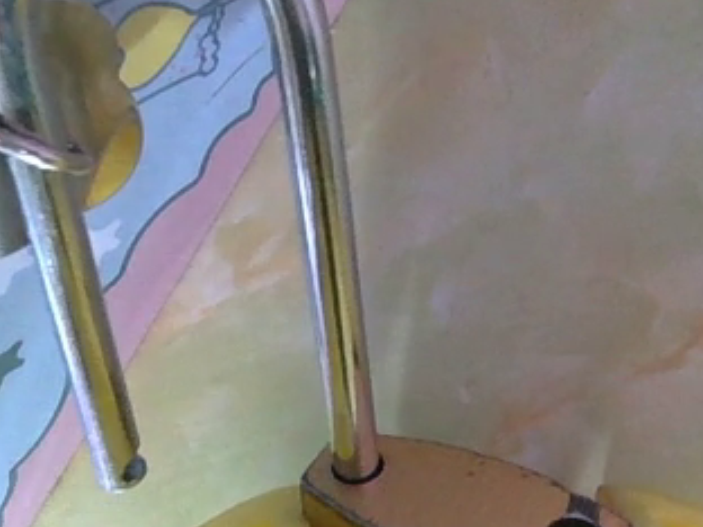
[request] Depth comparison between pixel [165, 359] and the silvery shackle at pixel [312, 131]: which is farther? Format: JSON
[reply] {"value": "pixel [165, 359]"}
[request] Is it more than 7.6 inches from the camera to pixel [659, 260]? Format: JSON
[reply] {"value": false}
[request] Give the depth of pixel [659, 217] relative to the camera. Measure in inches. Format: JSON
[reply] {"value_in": 3.6}
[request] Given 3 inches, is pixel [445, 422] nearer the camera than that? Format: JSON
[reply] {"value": false}
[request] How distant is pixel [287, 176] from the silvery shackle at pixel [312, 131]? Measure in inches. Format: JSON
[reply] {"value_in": 1.5}
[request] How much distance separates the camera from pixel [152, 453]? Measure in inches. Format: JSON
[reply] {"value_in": 4.6}
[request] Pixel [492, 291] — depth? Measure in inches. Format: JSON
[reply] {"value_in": 3.9}
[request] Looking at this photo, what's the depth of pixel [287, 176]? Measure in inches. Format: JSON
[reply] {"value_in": 4.2}
